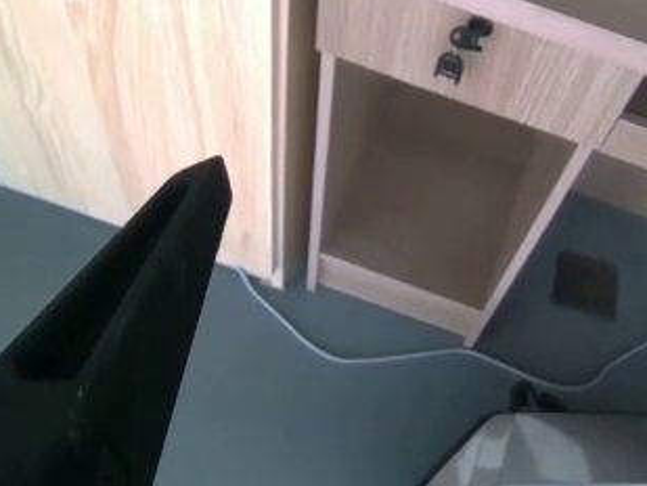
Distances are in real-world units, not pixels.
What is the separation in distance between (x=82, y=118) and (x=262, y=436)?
0.46 meters

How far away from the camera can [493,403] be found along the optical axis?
98.3 centimetres

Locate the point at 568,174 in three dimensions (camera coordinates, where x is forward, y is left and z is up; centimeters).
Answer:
(64.7, -24.1, 6.6)

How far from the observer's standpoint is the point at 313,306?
3.410 feet

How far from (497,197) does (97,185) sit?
555mm

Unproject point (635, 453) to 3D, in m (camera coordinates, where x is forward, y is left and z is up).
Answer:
(0.696, -0.329, -0.223)

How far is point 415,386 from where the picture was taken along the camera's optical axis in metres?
0.99

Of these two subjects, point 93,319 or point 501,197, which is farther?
point 501,197

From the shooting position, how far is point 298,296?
1046 mm

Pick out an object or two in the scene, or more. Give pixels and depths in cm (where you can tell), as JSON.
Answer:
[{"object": "drawer", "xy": [472, 47], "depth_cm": 52.8}, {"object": "cable", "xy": [597, 380]}]

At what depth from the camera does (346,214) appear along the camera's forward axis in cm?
98.0

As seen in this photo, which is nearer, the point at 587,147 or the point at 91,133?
the point at 587,147

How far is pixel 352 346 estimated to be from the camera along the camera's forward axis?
3.324ft

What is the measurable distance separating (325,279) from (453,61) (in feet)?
1.74

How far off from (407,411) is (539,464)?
29.9cm

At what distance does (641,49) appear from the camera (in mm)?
476

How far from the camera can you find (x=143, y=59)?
69.7cm

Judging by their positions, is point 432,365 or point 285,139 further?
point 432,365
